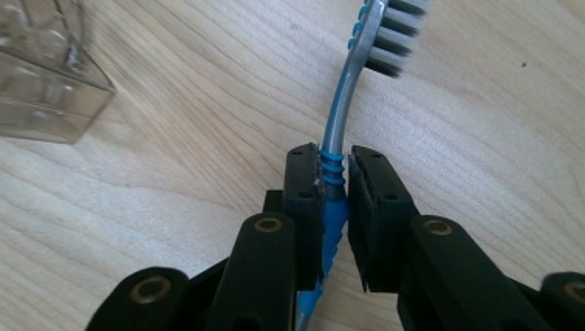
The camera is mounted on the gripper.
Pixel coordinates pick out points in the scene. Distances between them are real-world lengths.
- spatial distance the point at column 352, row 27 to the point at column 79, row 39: 10.8 centimeters
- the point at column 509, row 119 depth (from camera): 13.2 centimeters
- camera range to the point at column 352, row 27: 13.4 centimeters
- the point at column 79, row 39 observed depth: 13.4 centimeters
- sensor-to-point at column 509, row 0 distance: 13.5 centimeters
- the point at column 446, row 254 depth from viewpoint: 6.2 centimeters
